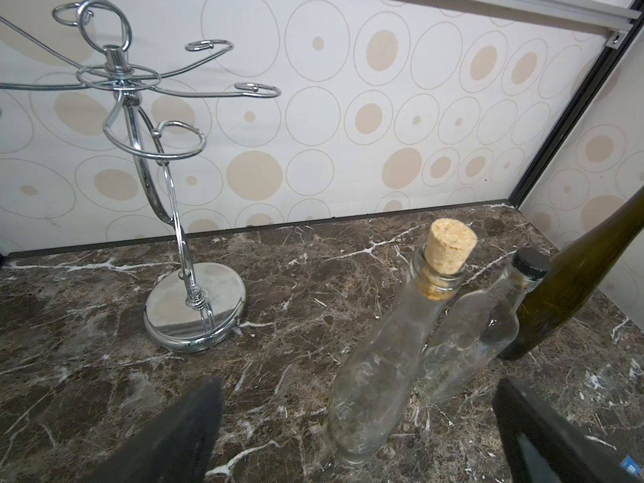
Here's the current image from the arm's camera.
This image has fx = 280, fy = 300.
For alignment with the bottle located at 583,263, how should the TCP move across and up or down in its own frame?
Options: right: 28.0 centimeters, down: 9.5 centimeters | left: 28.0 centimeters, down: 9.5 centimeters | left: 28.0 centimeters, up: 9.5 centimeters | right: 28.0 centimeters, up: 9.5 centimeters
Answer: right: 28.0 centimeters, down: 9.5 centimeters
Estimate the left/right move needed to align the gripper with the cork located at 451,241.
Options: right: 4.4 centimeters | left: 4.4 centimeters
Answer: right: 4.4 centimeters
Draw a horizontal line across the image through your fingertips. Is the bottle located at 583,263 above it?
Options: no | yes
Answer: yes
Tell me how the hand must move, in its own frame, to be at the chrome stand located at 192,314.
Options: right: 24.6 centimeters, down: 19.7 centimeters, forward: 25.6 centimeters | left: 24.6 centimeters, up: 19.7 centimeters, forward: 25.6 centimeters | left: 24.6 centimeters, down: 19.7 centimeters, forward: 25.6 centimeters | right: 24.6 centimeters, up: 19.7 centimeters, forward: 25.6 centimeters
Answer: left: 24.6 centimeters, down: 19.7 centimeters, forward: 25.6 centimeters
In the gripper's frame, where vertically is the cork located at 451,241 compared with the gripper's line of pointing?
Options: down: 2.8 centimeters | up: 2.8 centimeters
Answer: up: 2.8 centimeters
